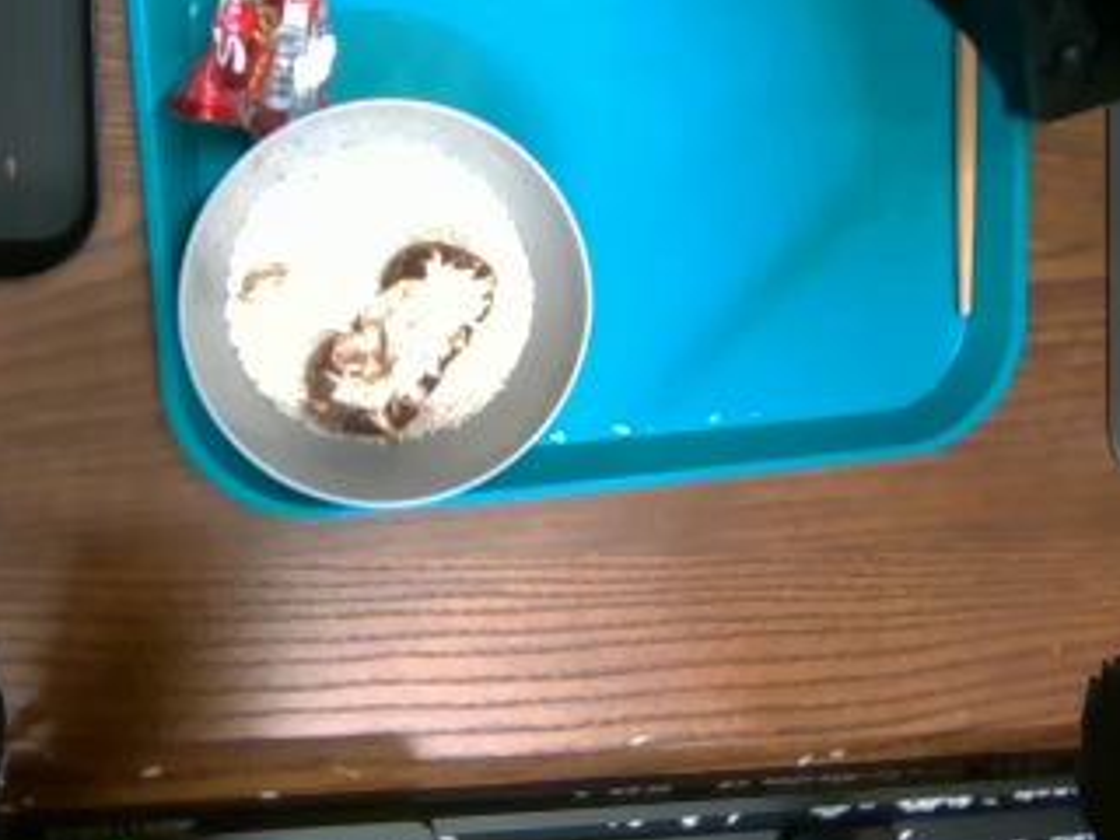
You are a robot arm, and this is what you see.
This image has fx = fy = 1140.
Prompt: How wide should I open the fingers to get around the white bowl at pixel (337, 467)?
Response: About 0.123 m.

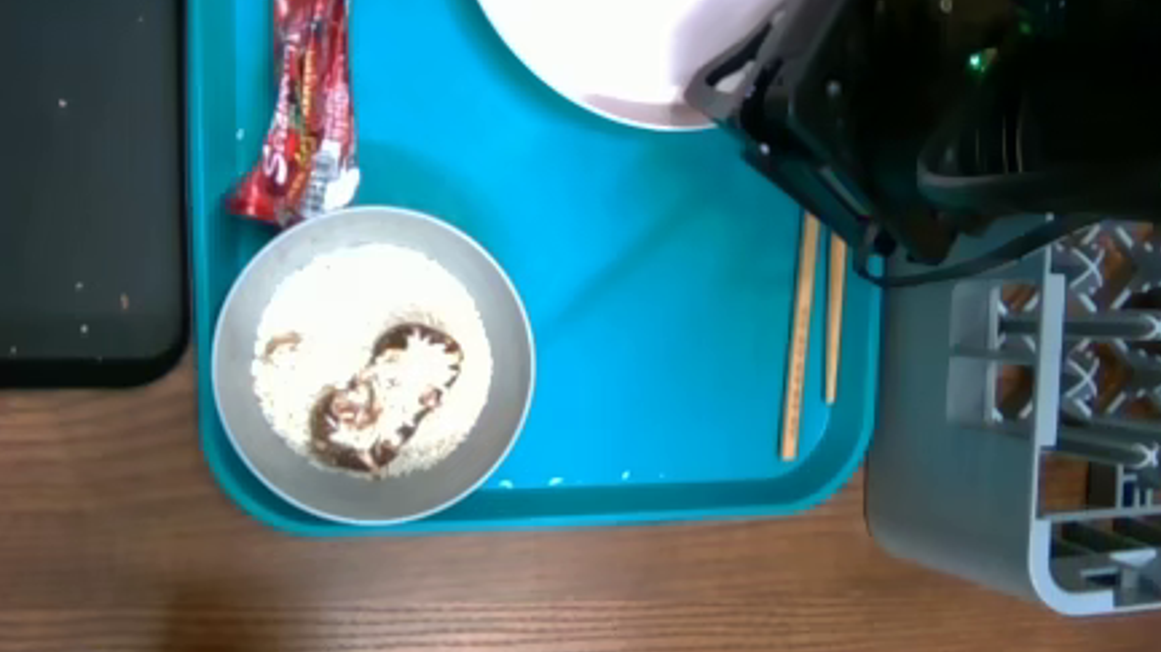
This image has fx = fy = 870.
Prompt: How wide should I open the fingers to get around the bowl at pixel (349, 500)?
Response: About 0.123 m.

